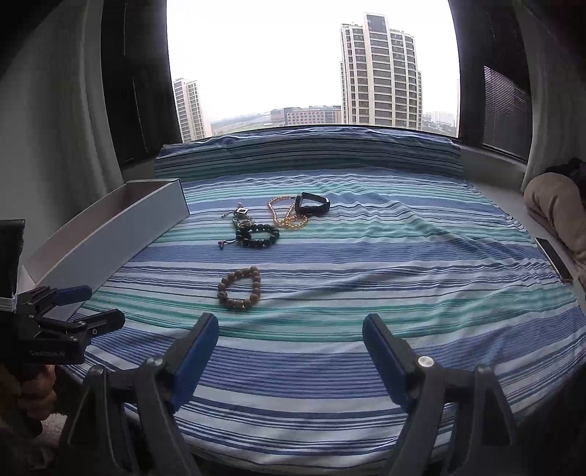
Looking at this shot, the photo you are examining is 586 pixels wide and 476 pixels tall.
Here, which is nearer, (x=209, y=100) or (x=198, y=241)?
(x=198, y=241)

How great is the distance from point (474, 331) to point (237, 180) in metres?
0.719

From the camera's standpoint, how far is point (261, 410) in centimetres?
17.4

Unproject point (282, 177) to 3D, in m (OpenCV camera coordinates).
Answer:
(-0.024, -0.230, 0.661)

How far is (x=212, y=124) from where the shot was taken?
831 millimetres

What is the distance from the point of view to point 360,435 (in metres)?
0.142

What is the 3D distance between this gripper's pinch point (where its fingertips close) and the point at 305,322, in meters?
0.136

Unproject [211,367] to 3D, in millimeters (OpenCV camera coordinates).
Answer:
(-87, 127, 213)

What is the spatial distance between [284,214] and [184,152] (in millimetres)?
573

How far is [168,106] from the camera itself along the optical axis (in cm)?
74.3

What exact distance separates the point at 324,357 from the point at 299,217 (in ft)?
0.977

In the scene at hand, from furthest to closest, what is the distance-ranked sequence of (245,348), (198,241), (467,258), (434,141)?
(434,141), (198,241), (467,258), (245,348)

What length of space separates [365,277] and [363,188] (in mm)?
331

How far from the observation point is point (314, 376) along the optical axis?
0.200 meters

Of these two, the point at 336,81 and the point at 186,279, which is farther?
the point at 336,81

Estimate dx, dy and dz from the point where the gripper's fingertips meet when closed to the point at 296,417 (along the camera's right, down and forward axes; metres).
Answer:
(0.005, 0.115, 0.037)

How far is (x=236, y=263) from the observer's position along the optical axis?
14.05 inches

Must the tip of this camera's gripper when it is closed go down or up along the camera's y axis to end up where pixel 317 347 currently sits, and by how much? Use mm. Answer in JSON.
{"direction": "down", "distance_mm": 66}

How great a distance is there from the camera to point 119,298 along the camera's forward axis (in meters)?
0.305

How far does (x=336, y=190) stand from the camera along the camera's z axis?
1.813 feet

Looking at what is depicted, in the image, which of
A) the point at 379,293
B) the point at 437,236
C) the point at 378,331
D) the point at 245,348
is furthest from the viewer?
the point at 437,236

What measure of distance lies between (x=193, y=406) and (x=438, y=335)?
0.283 m

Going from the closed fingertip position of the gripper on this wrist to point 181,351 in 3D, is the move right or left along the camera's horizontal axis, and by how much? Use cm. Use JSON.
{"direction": "left", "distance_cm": 4.7}

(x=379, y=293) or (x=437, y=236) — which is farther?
(x=437, y=236)

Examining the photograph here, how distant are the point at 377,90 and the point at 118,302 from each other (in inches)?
42.34

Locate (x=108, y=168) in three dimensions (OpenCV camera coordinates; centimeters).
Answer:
(-82.6, -38.3, 72.2)

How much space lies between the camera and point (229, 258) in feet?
1.209
